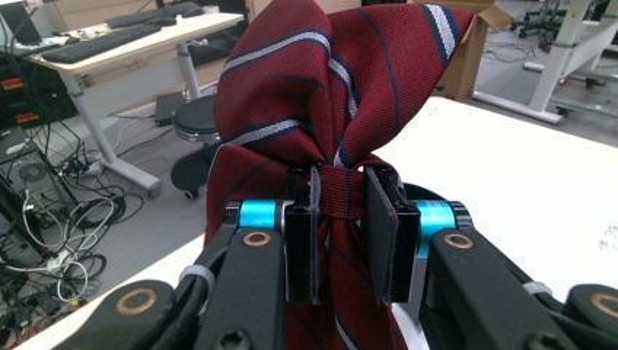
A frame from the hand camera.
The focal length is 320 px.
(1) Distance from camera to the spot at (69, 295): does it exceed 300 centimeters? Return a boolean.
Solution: false
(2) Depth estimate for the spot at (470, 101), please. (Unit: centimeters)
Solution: 202.7 centimeters
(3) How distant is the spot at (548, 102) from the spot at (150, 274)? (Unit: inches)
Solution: 89.0 inches
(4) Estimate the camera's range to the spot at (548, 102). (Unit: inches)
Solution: 73.4 inches
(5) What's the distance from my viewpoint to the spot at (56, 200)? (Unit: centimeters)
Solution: 131.1 centimeters
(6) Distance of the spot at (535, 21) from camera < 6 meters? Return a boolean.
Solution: true
